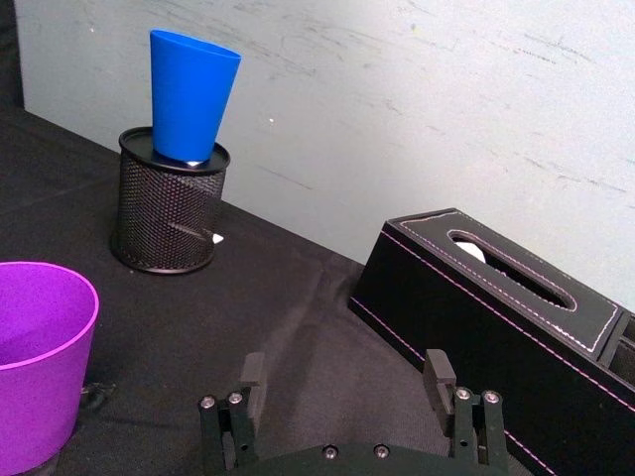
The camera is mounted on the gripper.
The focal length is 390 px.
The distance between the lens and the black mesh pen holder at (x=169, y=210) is 29.6cm.
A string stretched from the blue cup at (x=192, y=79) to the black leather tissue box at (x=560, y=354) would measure 29.7cm.
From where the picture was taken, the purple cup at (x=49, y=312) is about 18.8cm away.
